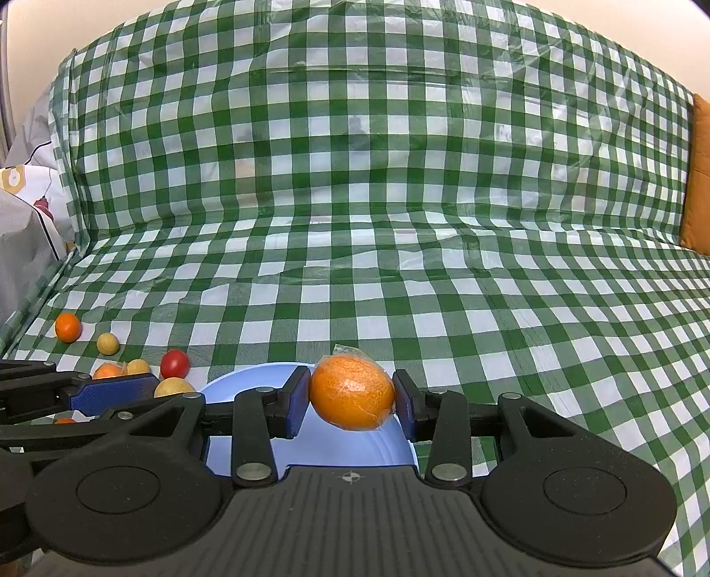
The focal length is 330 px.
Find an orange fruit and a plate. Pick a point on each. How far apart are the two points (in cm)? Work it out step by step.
Orange fruit: pixel (351, 393), depth ≈ 12.3 cm
Plate: pixel (321, 443), depth ≈ 24.8 cm
Gap across the image ≈ 8.4 cm
Depth gap = 24.8 - 12.3 = 12.5 cm
Total distance = sqrt(gap across the image^2 + depth gap^2) = sqrt(8.4^2 + 12.5^2) = 15.1 cm
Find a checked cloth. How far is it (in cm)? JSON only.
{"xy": [449, 189], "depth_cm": 53.0}
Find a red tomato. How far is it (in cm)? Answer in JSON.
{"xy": [176, 363], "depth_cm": 29.3}
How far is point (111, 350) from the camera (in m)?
0.306
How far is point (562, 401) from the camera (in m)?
0.271
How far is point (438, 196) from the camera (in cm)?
53.8
